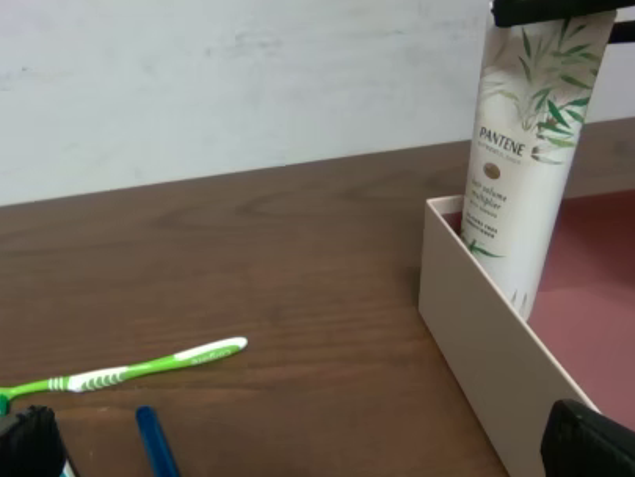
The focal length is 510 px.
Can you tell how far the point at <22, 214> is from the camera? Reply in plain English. Roughly 545 millimetres from the viewpoint.
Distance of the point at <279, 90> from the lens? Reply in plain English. I'd estimate 577 millimetres.
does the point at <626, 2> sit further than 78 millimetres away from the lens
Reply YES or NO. YES
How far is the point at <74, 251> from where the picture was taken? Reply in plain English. Close to 472 millimetres.
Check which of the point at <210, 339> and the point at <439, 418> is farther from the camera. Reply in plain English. The point at <210, 339> sits farther back.
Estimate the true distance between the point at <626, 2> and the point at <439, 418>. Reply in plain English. My estimate is 221 millimetres.
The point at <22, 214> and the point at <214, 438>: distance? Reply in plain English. About 397 millimetres apart.
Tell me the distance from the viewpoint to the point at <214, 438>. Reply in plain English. It's about 288 millimetres away.
